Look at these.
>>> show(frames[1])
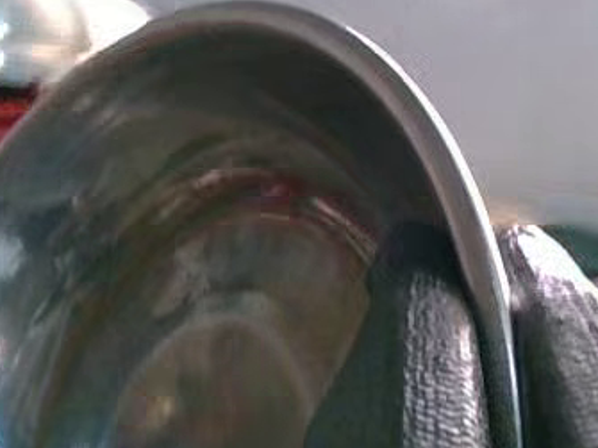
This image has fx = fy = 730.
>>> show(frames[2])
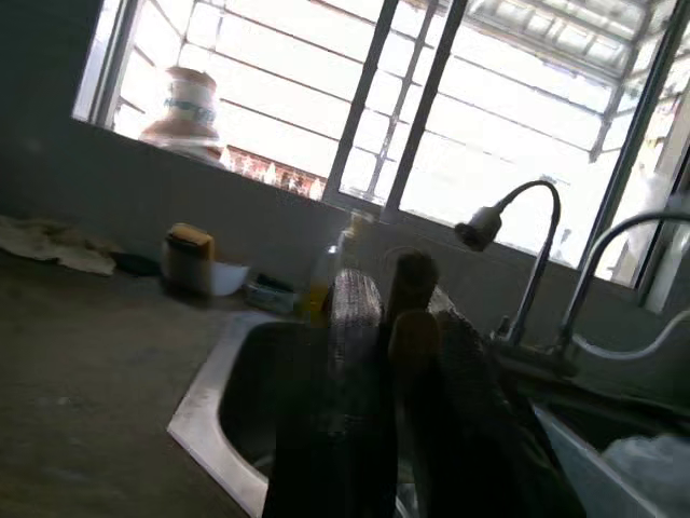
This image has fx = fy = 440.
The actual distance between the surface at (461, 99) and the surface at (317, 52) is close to 0.342 m.
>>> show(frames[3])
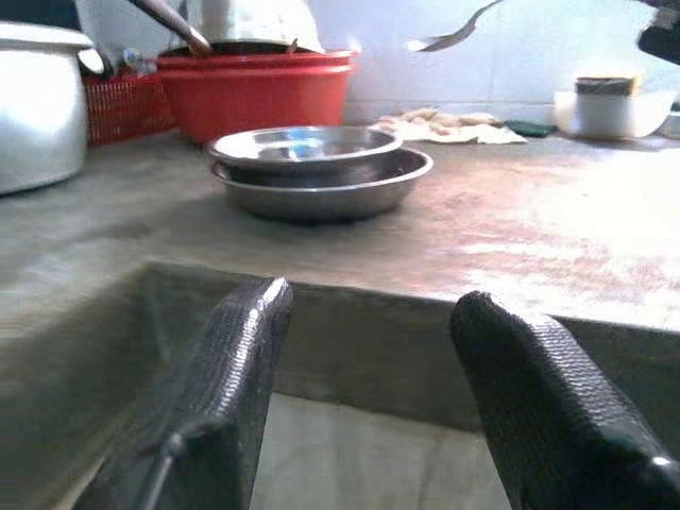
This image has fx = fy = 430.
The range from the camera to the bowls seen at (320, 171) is 0.273 m.
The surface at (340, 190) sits 0.260 m from the camera.
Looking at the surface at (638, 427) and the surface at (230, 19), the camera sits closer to the surface at (638, 427).
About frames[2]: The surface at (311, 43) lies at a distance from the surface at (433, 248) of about 0.543 m.
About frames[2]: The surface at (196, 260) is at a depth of 0.648 m.
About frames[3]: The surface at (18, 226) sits 0.302 m from the camera.
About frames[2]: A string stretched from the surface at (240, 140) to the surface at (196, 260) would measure 0.418 m.
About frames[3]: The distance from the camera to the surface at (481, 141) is 0.573 m.
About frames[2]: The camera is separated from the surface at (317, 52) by 0.969 m.
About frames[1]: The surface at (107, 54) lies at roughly 0.153 m from the camera.
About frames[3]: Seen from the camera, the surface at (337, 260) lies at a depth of 0.243 m.
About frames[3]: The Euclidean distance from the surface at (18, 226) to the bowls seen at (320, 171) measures 0.217 m.
